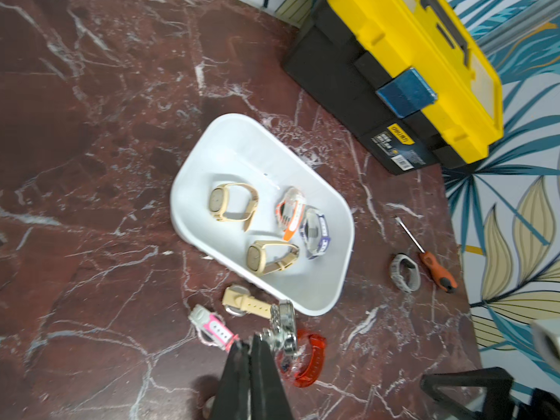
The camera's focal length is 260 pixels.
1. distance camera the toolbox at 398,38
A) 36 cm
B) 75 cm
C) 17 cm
A) 36 cm
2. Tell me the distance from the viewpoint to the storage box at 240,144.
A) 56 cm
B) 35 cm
B) 35 cm
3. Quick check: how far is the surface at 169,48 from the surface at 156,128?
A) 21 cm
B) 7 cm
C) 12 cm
C) 12 cm
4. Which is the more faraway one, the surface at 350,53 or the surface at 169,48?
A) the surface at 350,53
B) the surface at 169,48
A) the surface at 350,53
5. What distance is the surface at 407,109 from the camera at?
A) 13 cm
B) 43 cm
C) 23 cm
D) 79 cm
B) 43 cm
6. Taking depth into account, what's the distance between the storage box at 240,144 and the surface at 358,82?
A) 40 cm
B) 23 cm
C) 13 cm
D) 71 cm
B) 23 cm
